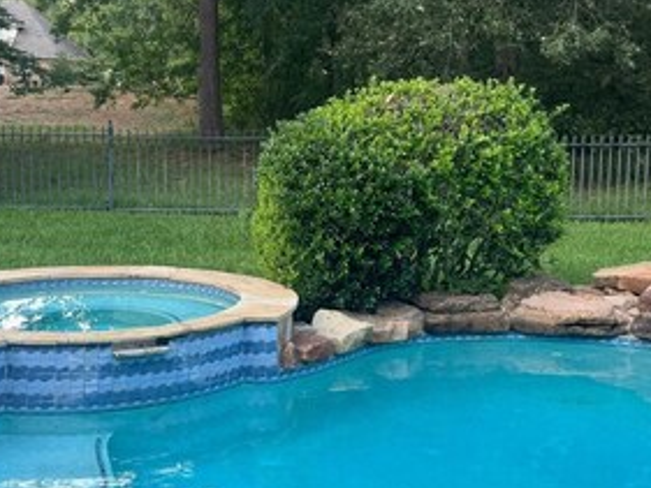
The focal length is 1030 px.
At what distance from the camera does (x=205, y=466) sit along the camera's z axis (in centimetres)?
532

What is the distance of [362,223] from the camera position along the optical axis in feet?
25.5

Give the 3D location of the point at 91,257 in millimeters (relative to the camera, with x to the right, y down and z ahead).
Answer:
(-2333, 137, 10120)

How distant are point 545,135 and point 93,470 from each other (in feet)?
16.3

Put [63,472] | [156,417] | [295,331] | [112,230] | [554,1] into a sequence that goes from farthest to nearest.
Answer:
[554,1]
[112,230]
[295,331]
[156,417]
[63,472]

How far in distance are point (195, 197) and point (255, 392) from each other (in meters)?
7.87

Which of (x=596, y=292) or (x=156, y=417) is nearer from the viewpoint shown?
(x=156, y=417)

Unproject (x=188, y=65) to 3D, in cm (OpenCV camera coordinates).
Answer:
(-326, -424, 2415)

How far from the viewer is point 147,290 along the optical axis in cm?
813

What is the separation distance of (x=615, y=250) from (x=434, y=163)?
12.9 ft

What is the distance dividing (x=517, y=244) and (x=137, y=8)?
17993 mm

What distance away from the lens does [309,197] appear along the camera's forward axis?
7.65 metres

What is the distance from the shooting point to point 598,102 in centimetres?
2052

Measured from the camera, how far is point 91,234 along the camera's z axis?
11.6 m

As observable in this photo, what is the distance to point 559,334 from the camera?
26.8 feet

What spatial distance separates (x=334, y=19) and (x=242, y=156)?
23.4 feet

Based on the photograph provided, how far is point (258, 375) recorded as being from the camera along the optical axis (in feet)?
22.4

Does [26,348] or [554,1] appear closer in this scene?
[26,348]

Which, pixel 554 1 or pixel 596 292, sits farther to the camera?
pixel 554 1

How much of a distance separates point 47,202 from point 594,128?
36.1 feet

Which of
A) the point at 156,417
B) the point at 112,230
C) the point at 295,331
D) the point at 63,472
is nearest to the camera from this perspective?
the point at 63,472

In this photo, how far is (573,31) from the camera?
14833mm

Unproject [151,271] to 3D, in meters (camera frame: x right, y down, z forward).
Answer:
(-1.41, 0.22, 8.24)
